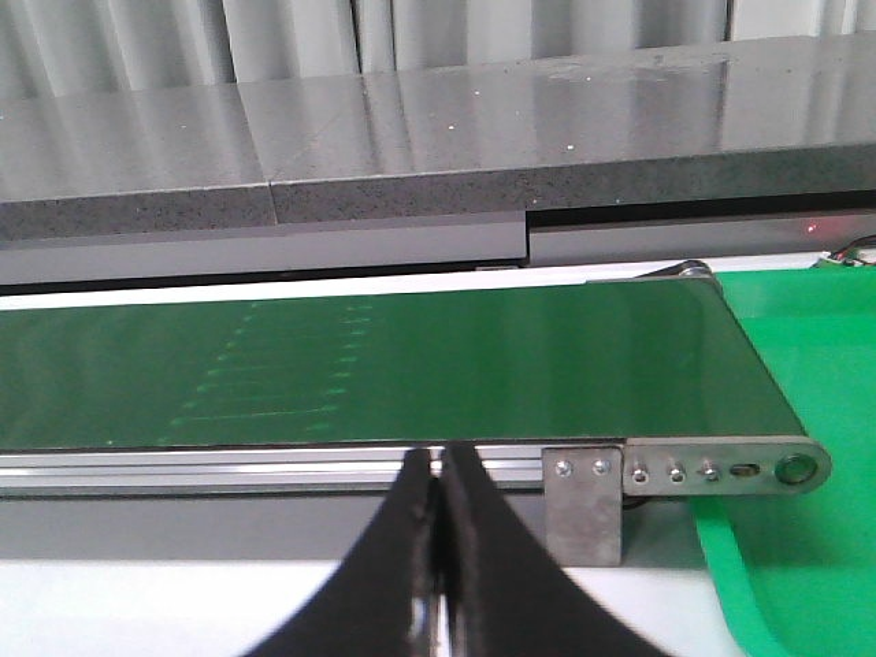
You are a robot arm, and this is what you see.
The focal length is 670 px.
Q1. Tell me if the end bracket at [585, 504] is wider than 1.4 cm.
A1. yep

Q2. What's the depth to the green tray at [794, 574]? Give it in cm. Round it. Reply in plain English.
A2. The z-distance from the camera to the green tray at [794, 574] is 30 cm.

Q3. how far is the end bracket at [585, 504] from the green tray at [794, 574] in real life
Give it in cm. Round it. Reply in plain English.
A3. The real-world distance between the green tray at [794, 574] and the end bracket at [585, 504] is approximately 10 cm.

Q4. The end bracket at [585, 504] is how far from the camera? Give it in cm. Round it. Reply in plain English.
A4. The end bracket at [585, 504] appears at a camera distance of 30 cm.

